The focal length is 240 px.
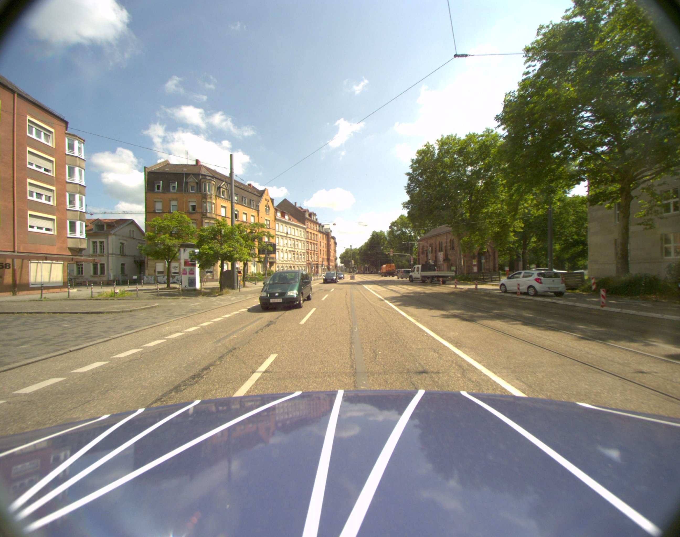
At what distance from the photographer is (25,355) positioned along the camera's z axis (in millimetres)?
5526

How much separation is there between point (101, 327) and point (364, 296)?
40.8ft

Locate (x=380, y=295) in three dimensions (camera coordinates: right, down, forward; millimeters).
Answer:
(2670, 1642, 16107)

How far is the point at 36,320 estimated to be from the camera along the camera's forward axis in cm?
949

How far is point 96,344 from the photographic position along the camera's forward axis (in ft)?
20.9

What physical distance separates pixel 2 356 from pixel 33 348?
0.55 metres

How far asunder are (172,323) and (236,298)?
7.82 meters

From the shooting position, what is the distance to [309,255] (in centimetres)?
7324

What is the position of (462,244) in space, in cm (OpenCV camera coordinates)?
(2009, -436, 3946)

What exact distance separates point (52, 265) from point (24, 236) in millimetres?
3186

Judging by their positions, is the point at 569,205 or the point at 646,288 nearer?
the point at 646,288

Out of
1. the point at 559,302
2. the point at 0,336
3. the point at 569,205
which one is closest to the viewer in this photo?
the point at 0,336

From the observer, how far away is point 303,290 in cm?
1066

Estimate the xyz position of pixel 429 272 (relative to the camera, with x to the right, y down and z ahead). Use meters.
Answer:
(10.43, 0.21, 28.31)

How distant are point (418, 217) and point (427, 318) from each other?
1050 inches

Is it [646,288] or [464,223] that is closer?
[646,288]

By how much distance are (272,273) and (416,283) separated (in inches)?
987

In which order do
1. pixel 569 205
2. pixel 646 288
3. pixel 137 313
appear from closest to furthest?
pixel 137 313, pixel 646 288, pixel 569 205

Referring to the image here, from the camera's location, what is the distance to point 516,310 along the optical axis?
9333 millimetres

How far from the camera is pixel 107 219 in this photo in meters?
42.0

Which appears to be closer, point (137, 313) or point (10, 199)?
point (137, 313)

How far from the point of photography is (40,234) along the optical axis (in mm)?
20817

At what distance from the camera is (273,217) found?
55995mm
